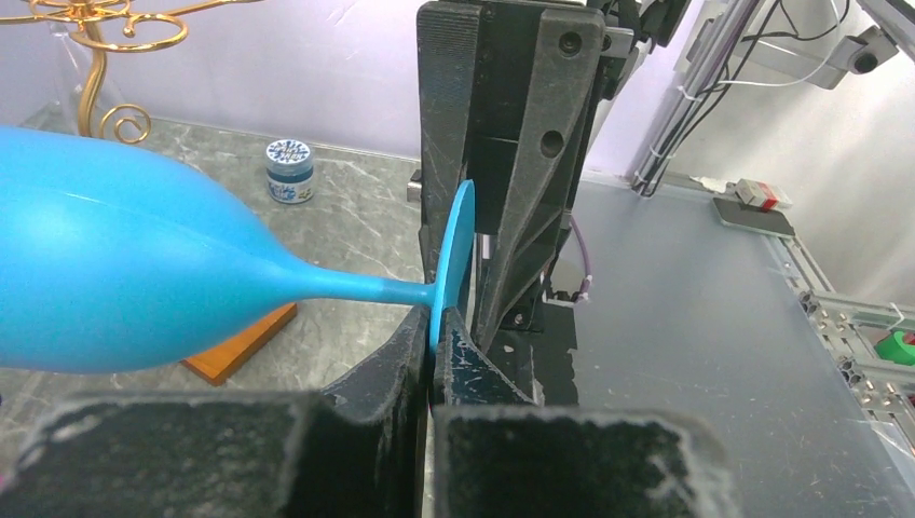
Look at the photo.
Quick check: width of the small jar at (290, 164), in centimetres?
6.2 cm
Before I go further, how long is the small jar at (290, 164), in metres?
0.089 m
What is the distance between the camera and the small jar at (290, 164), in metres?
0.632 m
